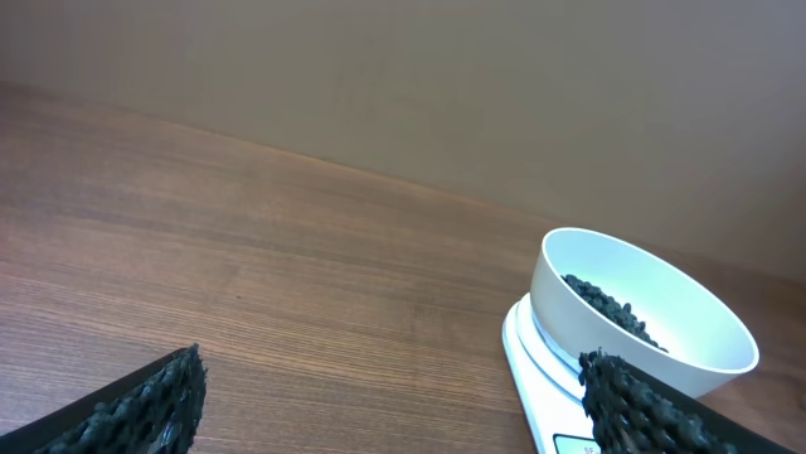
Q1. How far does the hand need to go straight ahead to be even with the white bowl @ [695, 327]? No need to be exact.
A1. 0.21 m

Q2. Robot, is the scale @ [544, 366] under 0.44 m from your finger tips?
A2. yes

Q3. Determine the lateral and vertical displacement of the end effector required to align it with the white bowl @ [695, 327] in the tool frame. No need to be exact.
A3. right: 0.25 m; down: 0.16 m

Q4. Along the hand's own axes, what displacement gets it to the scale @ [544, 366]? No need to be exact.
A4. right: 0.11 m; down: 0.16 m; forward: 0.17 m

